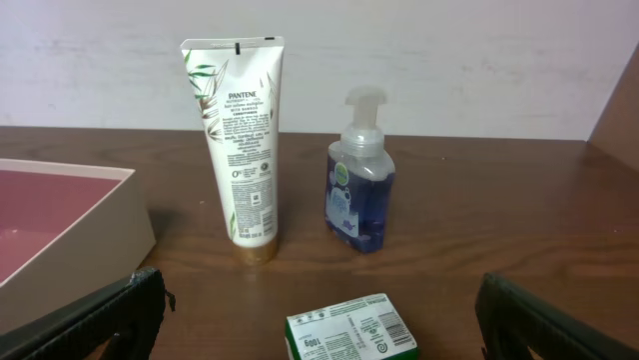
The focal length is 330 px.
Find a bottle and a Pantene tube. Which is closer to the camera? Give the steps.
Bottle: at (360, 175), depth: about 30.6 cm
Pantene tube: at (234, 65), depth: about 24.3 cm
Compare the depths: 24.3 < 30.6
Closer to the camera: Pantene tube
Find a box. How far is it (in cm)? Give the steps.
Pixel: (355, 329)
Endpoints: (286, 326), (405, 326)
Apparent size = 405 - 286 = 119 px
Physical size: about 9.0 cm
Distance from the camera = focal length * physical size / apparent size = 330 * 9.0 / 119 = 25.0 cm
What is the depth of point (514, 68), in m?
0.55
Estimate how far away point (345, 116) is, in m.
0.60
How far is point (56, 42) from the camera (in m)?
0.53
